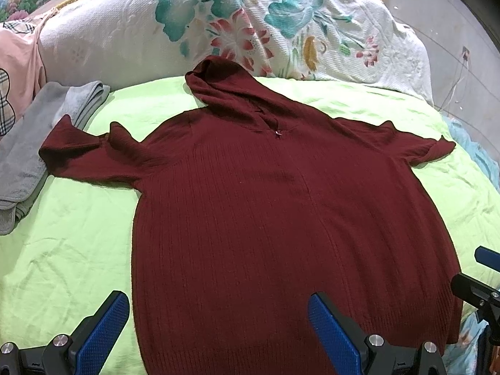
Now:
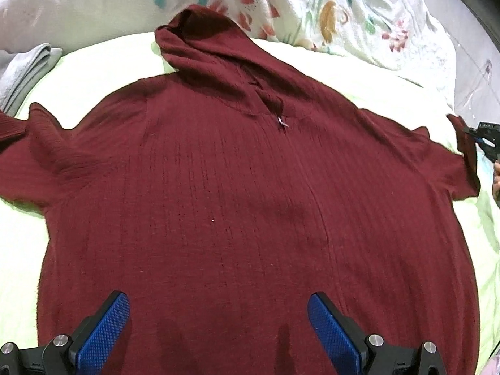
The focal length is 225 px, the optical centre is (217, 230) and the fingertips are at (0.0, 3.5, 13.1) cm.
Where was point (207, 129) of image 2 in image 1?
[232, 141]
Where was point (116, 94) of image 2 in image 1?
[170, 121]
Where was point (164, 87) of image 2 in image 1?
[201, 117]
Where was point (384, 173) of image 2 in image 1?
[349, 155]
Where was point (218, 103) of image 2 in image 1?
[237, 125]
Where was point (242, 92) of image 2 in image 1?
[251, 117]
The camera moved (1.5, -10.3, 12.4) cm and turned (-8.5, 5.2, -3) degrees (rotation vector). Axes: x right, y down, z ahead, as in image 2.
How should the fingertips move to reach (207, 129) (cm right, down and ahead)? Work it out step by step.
Same point in image 1: (232, 141)
Lens distortion: too large to triangulate
Depth ~ 21.9 cm
Right of the camera ~ -1.0 cm
Down from the camera ~ -10.6 cm
Offset = (right, down, depth) - fingertips = (-1.0, -10.6, 21.9) - (0.0, 3.5, 13.1) = (-1.0, -14.1, 8.8) cm
Between the fingers? no
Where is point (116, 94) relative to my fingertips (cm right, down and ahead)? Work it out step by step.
Same point in image 1: (170, 121)
Lens distortion: too large to triangulate
Depth ~ 22.7 cm
Right of the camera ~ -13.0 cm
Down from the camera ~ -17.4 cm
Offset = (right, down, depth) - fingertips = (-13.0, -17.4, 22.7) - (0.0, 3.5, 13.1) = (-13.0, -20.9, 9.6) cm
Between the fingers? no
